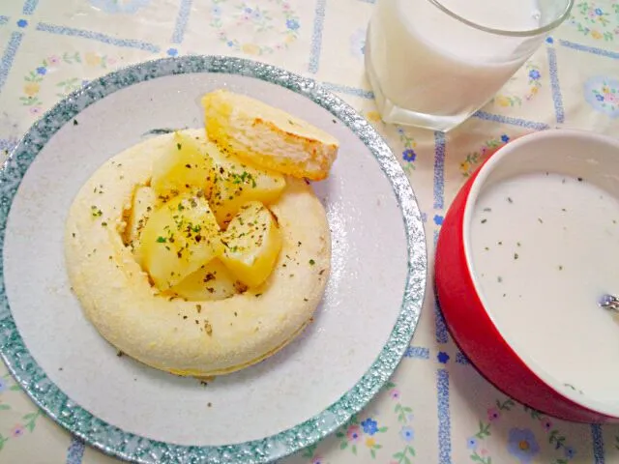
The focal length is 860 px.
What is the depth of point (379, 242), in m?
0.449
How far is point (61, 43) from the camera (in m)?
0.487
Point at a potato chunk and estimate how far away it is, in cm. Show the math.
Pixel: (179, 240)
Endpoints: (154, 281), (205, 198)
Size in the image = √((205 - 154)² + (281 - 198)²) = 97 px
True size ≈ 4.4 cm
Depth = focal length × true size / size in the image = 860 × 4.4 / 97 = 39.0 cm
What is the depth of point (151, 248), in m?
0.390
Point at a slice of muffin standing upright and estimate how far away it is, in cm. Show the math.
Pixel: (268, 135)
Endpoints: (202, 103), (332, 163)
Size in the image = √((332 - 202)² + (163 - 103)²) = 143 px
True size ≈ 6.9 cm
Depth = focal length × true size / size in the image = 860 × 6.9 / 143 = 41.5 cm
